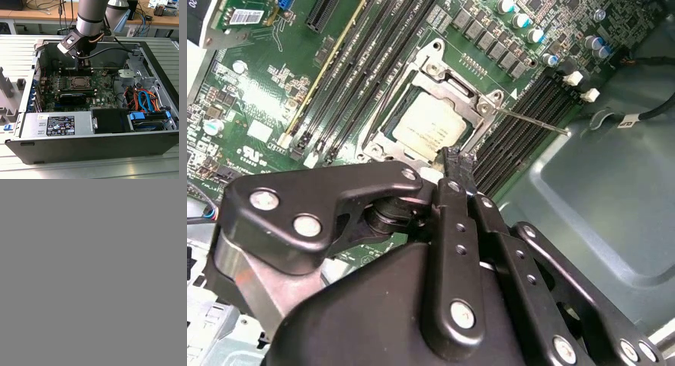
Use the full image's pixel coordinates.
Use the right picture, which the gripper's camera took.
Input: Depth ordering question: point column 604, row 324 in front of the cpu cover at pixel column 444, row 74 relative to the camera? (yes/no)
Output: yes
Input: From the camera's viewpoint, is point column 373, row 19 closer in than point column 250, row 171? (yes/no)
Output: yes
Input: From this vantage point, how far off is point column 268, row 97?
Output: I'd say 19.6 cm.
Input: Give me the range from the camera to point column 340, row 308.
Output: About 6.0 cm.
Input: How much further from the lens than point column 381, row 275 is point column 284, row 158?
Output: Point column 284, row 158 sits 14.4 cm further back.
